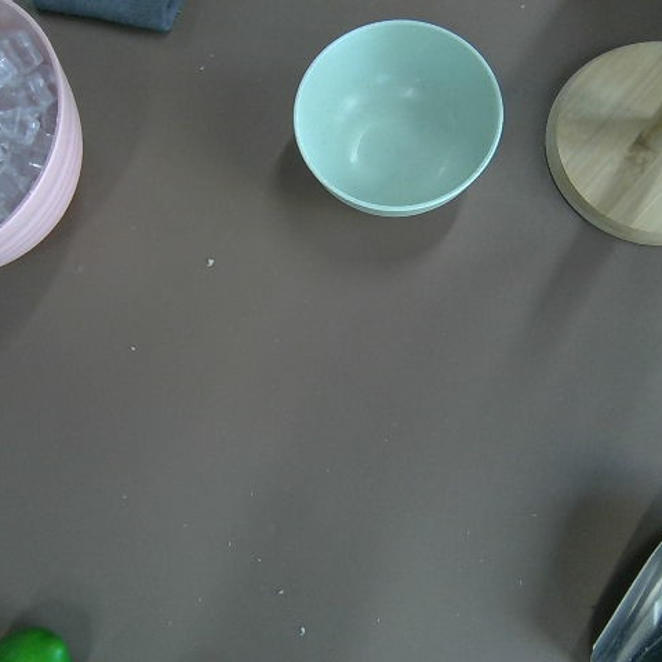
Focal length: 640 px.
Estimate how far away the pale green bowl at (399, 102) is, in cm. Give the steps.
Physical size ≈ 13.1 cm
Edges: (328, 46), (467, 185)
Size in the image = √((467 − 328)² + (185 − 46)²) = 197 px
Distance = focal length × physical size / size in the image = 640 × 13.1 / 197 = 42.6 cm
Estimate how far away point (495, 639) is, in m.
0.399
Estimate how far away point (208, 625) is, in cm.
41.4
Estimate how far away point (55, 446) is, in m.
0.445
